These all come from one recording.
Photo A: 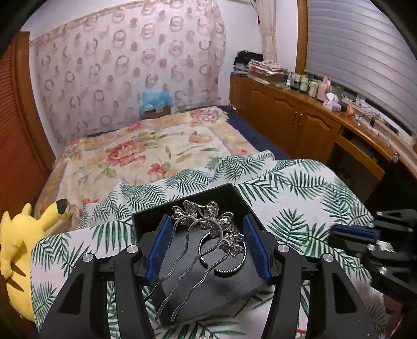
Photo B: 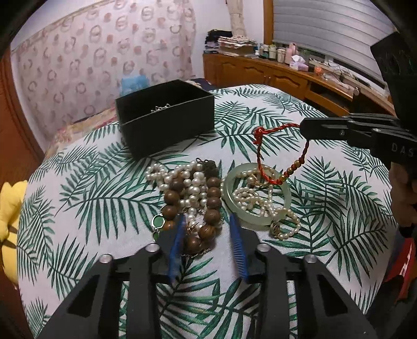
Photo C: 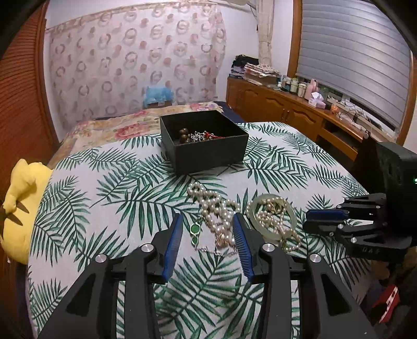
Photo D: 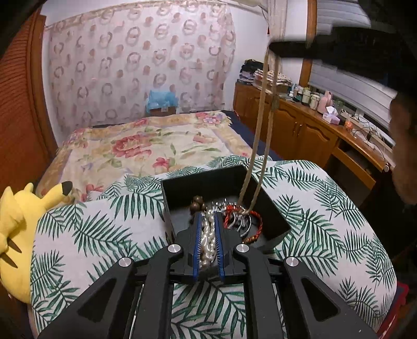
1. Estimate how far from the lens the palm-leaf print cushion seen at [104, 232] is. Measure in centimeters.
19.6cm, roughly.
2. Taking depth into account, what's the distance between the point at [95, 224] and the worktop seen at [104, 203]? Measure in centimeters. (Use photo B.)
It's about 2.8cm.
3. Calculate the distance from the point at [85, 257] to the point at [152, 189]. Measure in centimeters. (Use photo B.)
My estimate is 11.0cm.
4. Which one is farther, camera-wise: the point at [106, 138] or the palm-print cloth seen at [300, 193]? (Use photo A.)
That's the point at [106, 138].
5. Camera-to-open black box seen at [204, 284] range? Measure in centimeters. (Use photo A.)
Its depth is about 15.7cm.
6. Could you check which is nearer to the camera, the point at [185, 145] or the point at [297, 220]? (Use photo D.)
The point at [297, 220].
